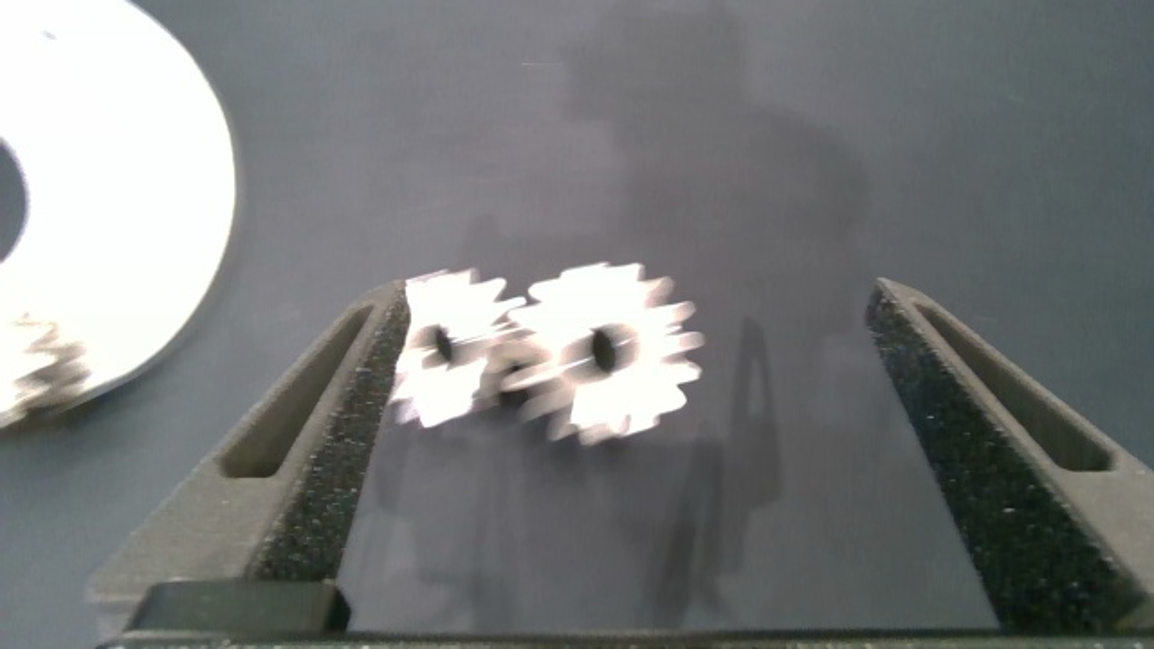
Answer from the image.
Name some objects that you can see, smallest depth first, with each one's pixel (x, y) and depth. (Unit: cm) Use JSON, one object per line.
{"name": "white plastic gear", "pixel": [444, 365], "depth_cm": 16.8}
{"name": "white plastic gear", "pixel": [606, 347], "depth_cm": 16.8}
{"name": "white round plate", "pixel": [119, 141], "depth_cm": 17.6}

